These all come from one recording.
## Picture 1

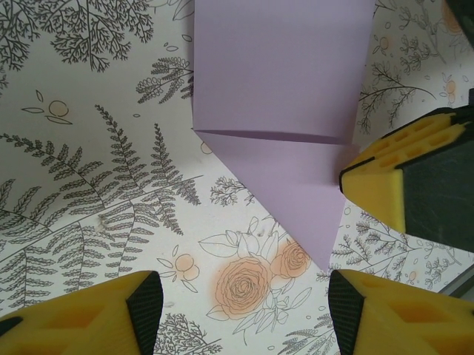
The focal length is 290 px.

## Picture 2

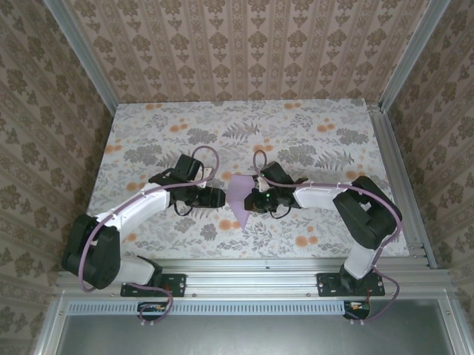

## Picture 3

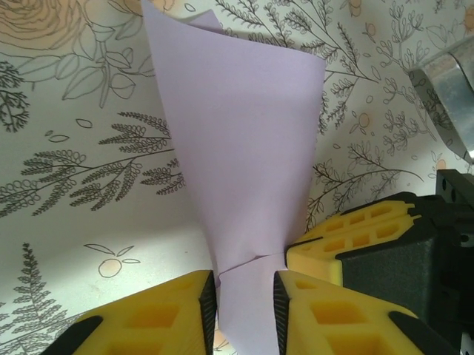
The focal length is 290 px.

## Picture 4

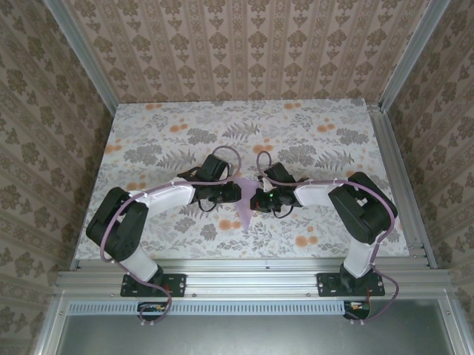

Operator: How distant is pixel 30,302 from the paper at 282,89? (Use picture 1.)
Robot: 16.9 cm
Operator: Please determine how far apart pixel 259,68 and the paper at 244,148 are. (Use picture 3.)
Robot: 3.8 cm
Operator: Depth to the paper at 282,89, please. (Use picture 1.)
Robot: 17.0 cm
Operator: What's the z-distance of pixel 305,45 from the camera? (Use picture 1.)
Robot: 16.8 cm
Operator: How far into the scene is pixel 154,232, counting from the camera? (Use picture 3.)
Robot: 12.4 cm
